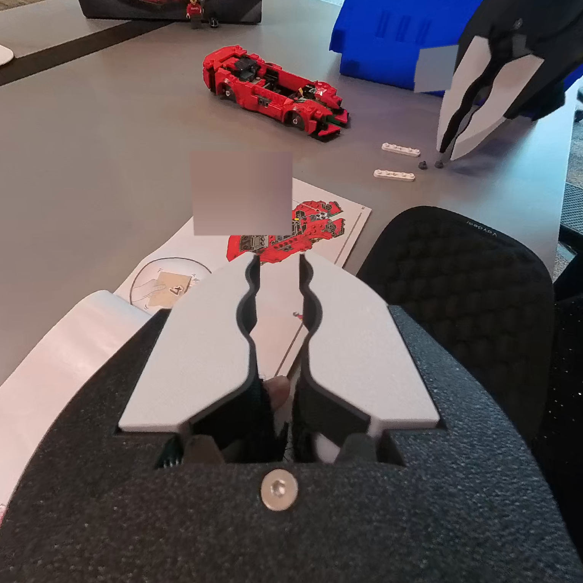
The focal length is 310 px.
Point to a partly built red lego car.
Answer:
(271, 92)

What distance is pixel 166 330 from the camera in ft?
0.28

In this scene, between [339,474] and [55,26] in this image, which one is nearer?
[339,474]

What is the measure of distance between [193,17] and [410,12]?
308 millimetres

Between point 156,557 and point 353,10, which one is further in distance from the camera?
point 353,10

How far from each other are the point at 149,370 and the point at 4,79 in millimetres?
455

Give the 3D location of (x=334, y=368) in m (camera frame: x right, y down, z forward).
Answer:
(0.010, 0.018, 0.077)

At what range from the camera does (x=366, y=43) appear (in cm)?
36.4

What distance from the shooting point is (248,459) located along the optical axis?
0.526ft

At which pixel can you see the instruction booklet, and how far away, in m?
(314,227), 0.254 m

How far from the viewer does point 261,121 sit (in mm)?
327

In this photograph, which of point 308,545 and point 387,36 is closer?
point 308,545

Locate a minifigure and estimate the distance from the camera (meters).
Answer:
(194, 9), 0.418 meters

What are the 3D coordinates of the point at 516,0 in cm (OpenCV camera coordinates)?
(16.8, -21.9, 22.6)

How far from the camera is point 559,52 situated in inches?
8.53

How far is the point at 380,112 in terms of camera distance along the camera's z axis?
0.36 metres

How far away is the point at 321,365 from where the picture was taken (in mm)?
77

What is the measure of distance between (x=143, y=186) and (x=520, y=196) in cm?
35.5

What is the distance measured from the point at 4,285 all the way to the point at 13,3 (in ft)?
10.31

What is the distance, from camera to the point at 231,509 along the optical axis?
4.9cm
